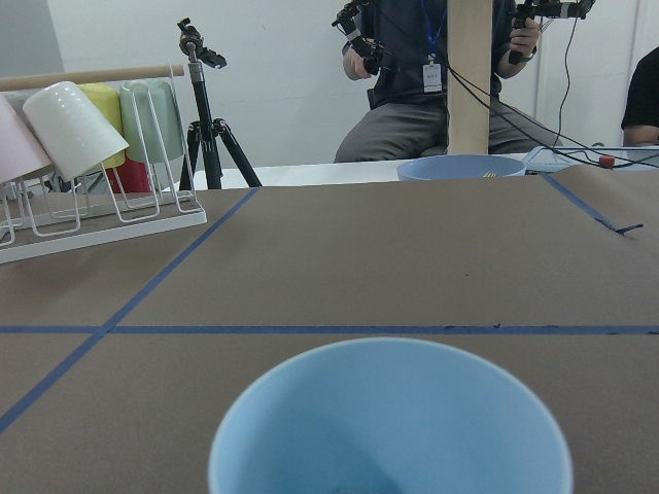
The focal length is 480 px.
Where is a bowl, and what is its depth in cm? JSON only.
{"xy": [383, 416], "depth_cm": 14.3}
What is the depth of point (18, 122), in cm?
46.4
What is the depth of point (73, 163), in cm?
47.9
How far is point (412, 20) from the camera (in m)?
1.481
